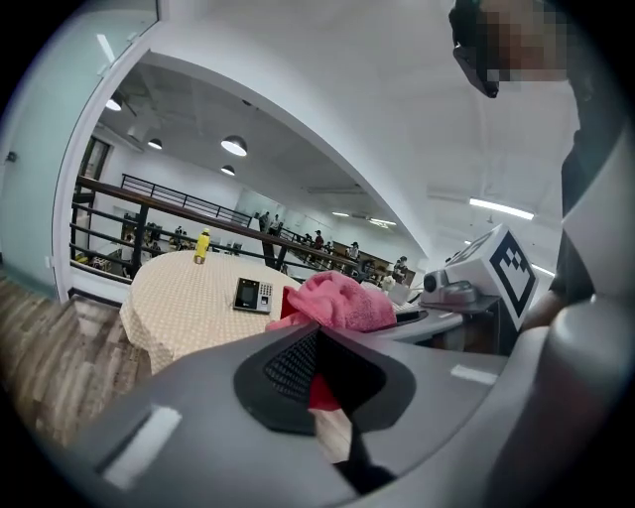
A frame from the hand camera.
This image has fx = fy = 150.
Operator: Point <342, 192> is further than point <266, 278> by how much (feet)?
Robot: 18.1 ft more distance.
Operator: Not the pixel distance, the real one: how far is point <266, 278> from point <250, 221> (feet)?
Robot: About 22.9 ft, straight-line.
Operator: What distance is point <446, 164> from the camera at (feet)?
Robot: Roughly 8.5 ft from the viewpoint.
